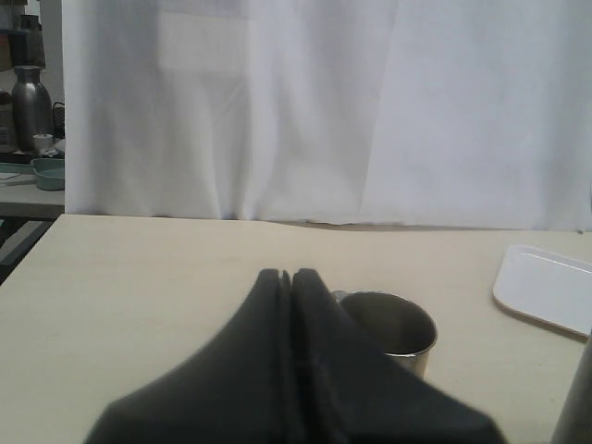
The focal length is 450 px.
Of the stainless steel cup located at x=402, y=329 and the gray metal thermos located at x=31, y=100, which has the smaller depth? stainless steel cup
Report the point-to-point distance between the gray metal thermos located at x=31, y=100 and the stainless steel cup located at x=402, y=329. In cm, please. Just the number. 95.0
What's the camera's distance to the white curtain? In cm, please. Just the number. 68.2
